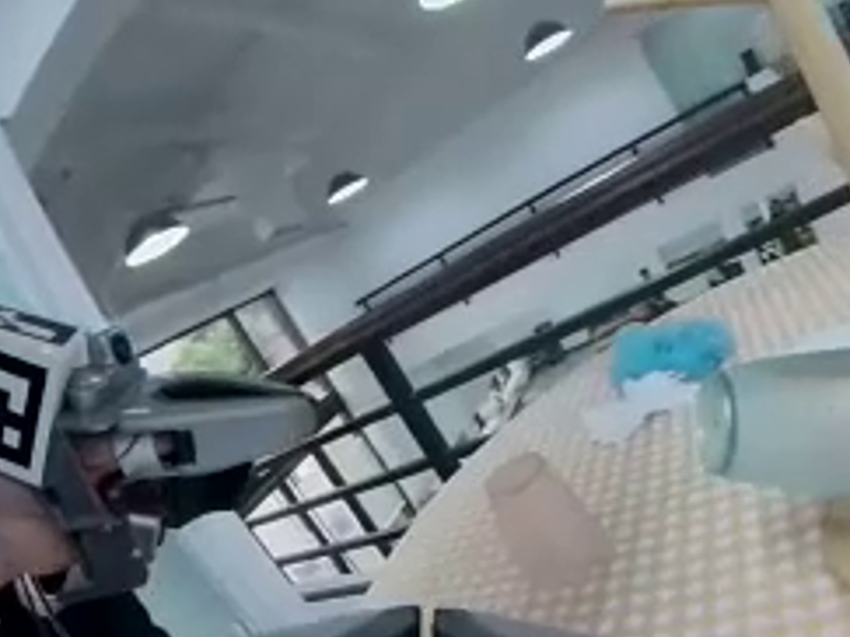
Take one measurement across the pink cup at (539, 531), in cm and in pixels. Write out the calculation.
Physical size ~ 7.6 cm
Opposite edges: (511, 557), (579, 497)
Size in pixels = sqrt((579 - 511)**2 + (557 - 497)**2) = 91 px
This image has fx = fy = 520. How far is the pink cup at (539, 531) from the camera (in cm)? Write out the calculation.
Distance from the camera = focal length * physical size / size in pixels = 520 * 7.6 / 91 = 43.4 cm
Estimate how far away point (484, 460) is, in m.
0.725
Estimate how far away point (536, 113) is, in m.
5.844
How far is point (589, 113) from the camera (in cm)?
564.6
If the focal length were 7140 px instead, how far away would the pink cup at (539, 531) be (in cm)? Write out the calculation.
Distance from the camera = focal length * physical size / size in pixels = 7140 * 7.6 / 91 = 596.3 cm
